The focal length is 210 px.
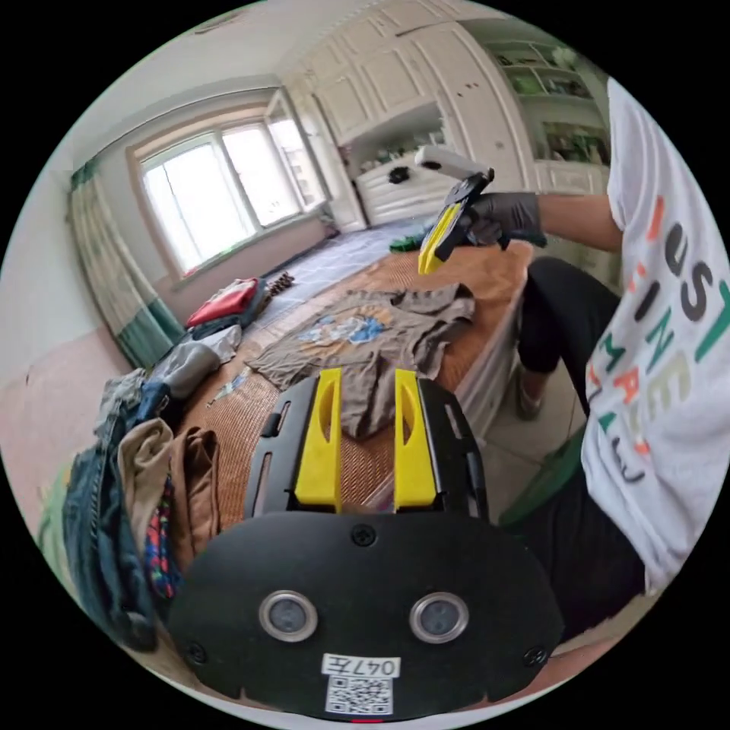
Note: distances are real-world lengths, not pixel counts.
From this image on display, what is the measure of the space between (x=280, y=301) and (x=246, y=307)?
222 mm

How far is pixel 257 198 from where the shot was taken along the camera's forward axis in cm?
224.5

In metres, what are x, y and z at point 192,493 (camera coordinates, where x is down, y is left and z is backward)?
(0.234, 0.336, -0.289)

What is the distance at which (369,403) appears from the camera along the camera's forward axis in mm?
367

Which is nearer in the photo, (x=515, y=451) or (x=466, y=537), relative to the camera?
(x=466, y=537)

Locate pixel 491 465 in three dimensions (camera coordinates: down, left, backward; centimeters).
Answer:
(42.9, -56.6, -82.6)

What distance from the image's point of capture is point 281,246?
250.3 centimetres

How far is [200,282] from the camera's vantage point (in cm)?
194.0

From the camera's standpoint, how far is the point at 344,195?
2179 millimetres

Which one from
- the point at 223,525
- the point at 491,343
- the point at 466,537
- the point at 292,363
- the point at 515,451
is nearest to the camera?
the point at 466,537

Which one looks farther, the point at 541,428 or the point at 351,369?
the point at 541,428

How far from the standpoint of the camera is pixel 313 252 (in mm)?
2650

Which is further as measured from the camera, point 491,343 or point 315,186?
point 315,186

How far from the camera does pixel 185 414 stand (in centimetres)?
57.6

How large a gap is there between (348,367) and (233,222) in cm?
323.1

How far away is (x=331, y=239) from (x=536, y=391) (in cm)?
306.9

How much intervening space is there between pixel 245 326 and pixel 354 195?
2264mm

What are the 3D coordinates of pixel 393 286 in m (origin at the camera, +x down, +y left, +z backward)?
(-0.329, -0.102, -0.789)

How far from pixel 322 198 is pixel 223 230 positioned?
1412 mm

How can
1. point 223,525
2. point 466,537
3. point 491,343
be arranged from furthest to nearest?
point 491,343
point 223,525
point 466,537

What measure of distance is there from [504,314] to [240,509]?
68.9cm

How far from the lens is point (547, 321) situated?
550 millimetres

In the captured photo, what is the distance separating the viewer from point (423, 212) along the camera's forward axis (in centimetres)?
181.9
